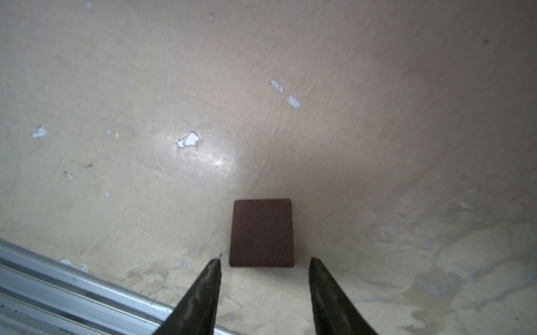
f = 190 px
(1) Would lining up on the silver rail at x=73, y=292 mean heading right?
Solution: no
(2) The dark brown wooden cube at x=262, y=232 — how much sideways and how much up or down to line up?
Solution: 0.1 cm left and 2.1 cm up, roughly.
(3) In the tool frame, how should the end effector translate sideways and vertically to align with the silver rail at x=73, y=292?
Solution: Move the gripper 13.7 cm left and 5.0 cm down.
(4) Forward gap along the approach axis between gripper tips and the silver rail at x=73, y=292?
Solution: Still 2.2 cm.
